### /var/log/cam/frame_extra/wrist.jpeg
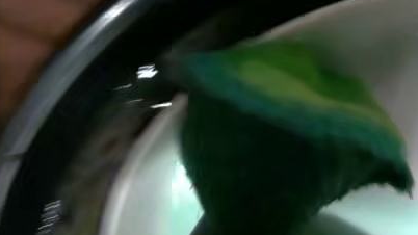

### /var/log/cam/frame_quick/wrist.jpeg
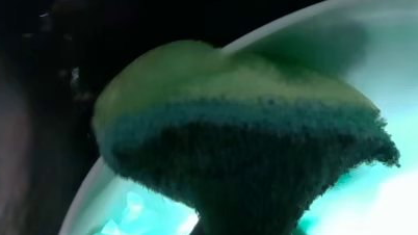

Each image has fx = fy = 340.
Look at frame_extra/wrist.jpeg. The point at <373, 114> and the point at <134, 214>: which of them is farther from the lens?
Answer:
point at <134, 214>
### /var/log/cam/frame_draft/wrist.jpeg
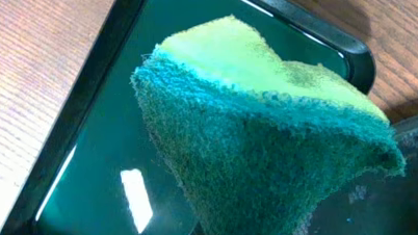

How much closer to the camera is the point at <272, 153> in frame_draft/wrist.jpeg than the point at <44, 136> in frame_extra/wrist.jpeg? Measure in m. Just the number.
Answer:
0.046
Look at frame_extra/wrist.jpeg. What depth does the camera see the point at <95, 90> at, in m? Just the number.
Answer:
0.099
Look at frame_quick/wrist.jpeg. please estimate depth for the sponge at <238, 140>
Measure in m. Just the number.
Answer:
0.067
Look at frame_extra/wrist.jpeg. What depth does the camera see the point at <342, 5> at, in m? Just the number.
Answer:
0.084
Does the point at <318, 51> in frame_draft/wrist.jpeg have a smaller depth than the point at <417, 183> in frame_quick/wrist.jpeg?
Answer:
no
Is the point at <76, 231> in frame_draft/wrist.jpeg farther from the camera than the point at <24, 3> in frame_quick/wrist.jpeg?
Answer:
yes
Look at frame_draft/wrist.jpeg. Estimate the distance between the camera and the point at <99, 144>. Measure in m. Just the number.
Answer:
0.290
